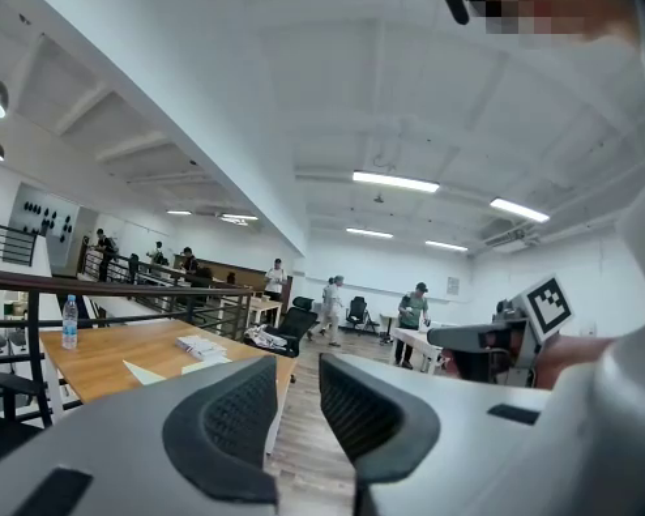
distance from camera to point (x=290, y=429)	133.8 centimetres
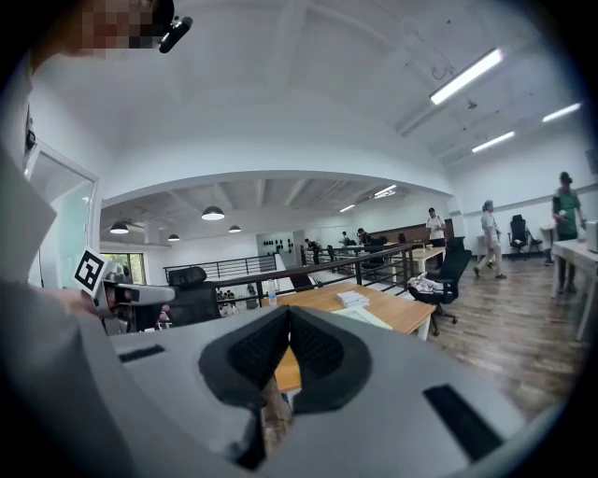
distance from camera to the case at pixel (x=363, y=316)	67.5 centimetres
